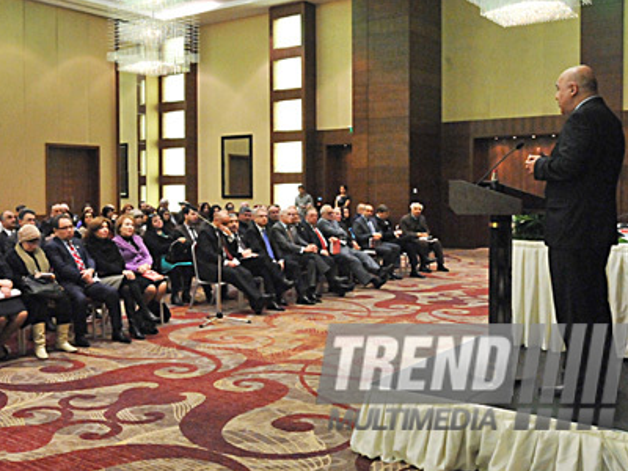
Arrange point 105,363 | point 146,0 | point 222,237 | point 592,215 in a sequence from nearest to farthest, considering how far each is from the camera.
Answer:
point 592,215, point 105,363, point 222,237, point 146,0

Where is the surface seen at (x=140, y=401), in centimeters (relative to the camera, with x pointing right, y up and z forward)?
(-114, -109, 459)

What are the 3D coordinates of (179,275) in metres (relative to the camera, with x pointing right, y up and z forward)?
(-1.65, -0.49, 8.52)

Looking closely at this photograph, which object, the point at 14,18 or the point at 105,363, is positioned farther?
the point at 14,18

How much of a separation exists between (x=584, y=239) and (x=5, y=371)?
4.29 m

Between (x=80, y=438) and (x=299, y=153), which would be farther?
(x=299, y=153)

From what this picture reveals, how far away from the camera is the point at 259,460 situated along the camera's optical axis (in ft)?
11.8

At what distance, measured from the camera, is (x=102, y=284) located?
6378mm

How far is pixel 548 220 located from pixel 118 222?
5.03 meters

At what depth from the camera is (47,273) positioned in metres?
6.05

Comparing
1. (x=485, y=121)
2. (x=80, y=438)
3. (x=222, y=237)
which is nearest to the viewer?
(x=80, y=438)

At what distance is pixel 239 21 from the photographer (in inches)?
678

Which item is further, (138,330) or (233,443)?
(138,330)

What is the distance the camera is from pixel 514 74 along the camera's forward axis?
14.4 metres

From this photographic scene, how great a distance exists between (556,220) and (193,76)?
1561 cm

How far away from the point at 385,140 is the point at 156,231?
22.3 ft

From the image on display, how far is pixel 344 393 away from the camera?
484cm

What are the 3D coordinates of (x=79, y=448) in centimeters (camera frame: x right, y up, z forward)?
(-126, -114, 373)

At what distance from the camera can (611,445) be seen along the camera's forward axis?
3136 millimetres

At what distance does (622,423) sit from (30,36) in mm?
15118

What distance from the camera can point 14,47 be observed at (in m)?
14.9

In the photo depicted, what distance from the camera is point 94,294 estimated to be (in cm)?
632

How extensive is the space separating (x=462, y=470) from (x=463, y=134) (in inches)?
477
